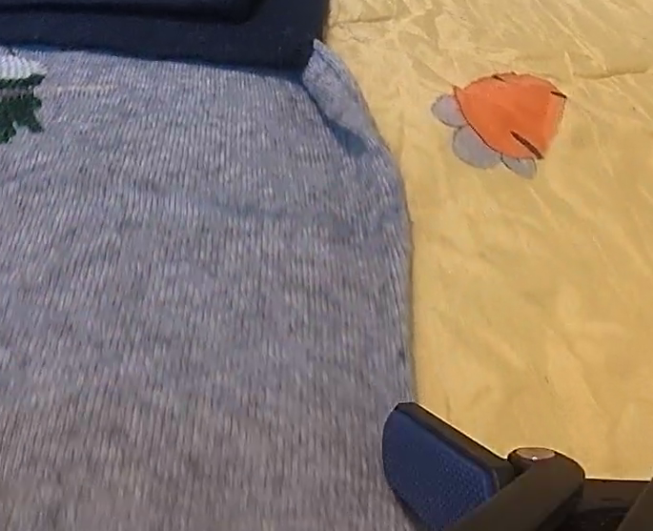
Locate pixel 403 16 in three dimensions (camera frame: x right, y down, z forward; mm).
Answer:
(44, -129, 357)

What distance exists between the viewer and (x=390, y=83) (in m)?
0.290

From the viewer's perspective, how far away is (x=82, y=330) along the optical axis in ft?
0.526

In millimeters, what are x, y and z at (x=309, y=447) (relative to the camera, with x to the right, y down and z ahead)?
(-3, 39, 150)

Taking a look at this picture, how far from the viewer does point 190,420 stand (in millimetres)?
149

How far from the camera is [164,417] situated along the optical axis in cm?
14.8

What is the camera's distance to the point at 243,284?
0.183 m

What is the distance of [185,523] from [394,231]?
10.9 centimetres

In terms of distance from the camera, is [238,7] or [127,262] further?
[238,7]

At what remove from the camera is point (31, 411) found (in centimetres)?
14.1

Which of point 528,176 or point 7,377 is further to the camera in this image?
point 528,176

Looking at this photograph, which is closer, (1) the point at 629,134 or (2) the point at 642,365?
(2) the point at 642,365

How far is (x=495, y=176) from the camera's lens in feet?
0.823

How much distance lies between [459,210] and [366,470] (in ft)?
0.356

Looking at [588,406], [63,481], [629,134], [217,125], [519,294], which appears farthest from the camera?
[629,134]

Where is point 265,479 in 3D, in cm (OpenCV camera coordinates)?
(-1.1, 4.4, 14.2)

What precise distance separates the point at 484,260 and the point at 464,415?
0.200 ft

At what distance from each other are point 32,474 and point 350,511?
65mm

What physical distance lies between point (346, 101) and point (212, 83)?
53 mm

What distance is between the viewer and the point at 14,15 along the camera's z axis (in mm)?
276

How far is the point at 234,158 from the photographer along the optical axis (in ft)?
0.739

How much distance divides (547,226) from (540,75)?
0.126 m

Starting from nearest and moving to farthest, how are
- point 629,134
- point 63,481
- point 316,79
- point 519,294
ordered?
point 63,481 < point 519,294 < point 316,79 < point 629,134
